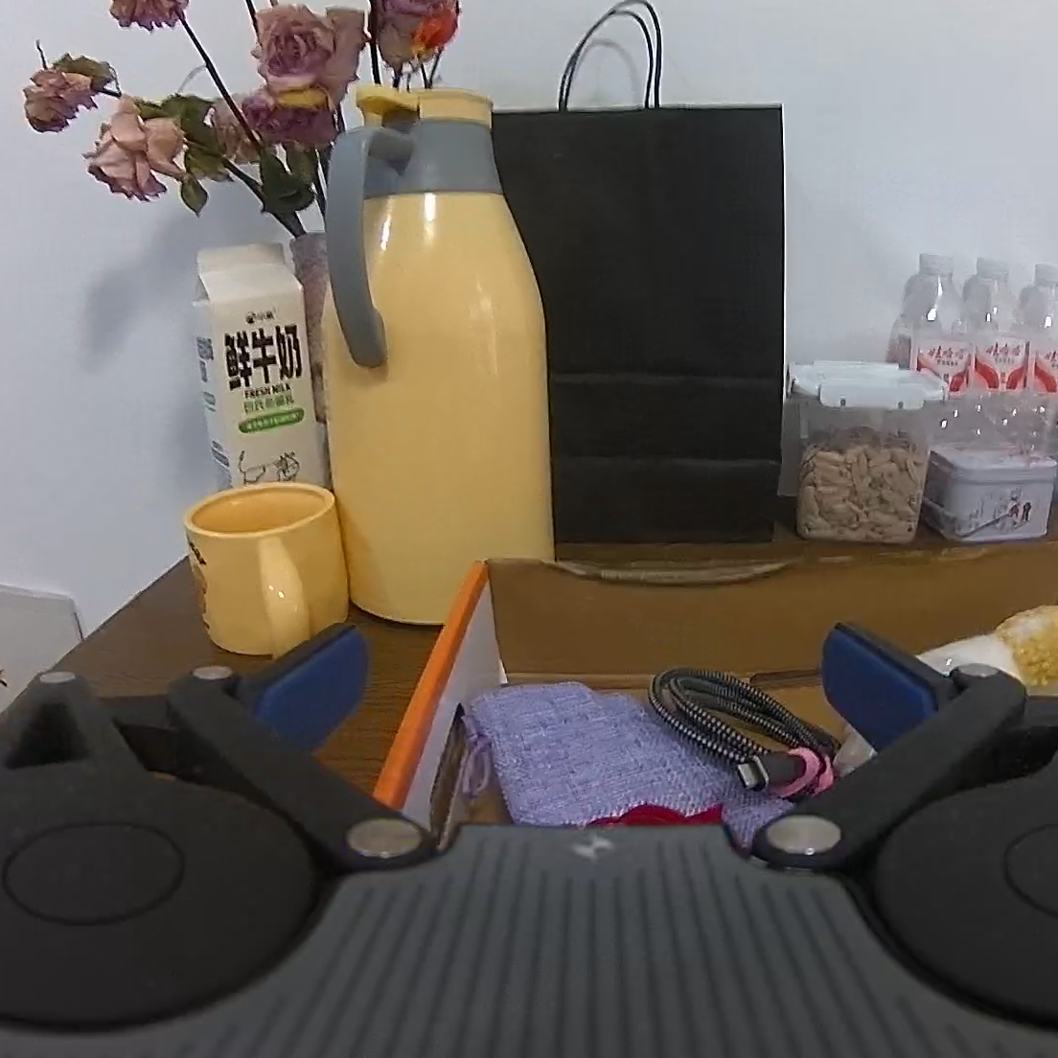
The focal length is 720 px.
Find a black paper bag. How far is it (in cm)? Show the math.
Location: (658, 311)
Edges: (637, 107), (645, 543)
Size in the image = √((645 - 637)² + (543 - 107)²) = 436 px
Actual size ≈ 32.8 cm
Distance from the camera = focal length · actual size / size in the image = 720 · 32.8 / 436 = 54.2 cm
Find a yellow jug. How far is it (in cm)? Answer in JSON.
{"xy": [438, 388], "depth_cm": 38.6}
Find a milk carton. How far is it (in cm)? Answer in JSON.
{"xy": [256, 369], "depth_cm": 46.5}
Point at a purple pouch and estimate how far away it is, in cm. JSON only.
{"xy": [591, 743], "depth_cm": 24.5}
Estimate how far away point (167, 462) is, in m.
0.670
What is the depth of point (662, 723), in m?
0.255
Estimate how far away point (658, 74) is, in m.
0.558
